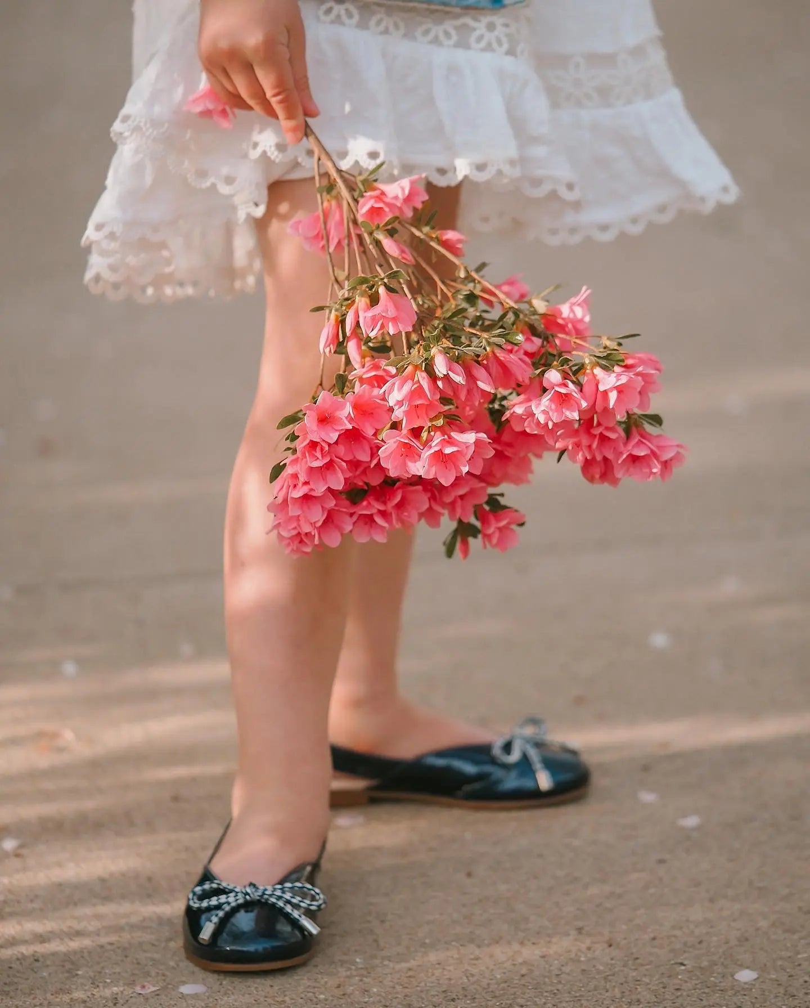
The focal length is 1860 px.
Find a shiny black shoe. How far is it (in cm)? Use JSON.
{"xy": [471, 774], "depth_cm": 120.1}
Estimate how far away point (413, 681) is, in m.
1.389
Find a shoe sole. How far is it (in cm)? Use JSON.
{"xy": [450, 802], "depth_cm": 120.7}
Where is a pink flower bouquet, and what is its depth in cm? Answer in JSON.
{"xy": [445, 382], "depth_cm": 93.3}
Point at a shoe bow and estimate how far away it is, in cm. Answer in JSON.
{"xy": [254, 895], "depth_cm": 103.1}
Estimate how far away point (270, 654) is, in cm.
106.1
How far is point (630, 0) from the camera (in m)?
1.151
